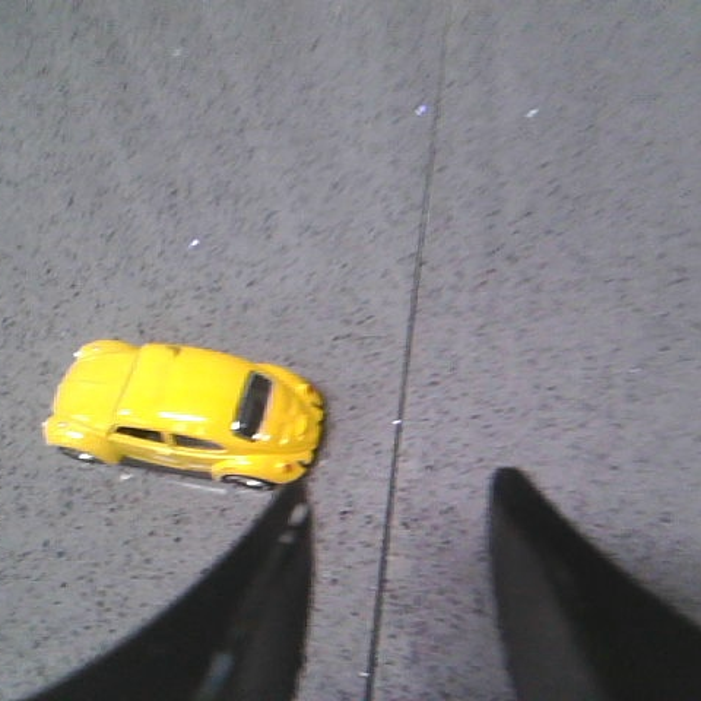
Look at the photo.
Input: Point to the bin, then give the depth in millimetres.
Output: The camera can't see the bin from here.
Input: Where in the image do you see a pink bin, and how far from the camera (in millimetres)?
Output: No pink bin in view, so I can't say.
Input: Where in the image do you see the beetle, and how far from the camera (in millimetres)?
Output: (x=187, y=414), 261mm
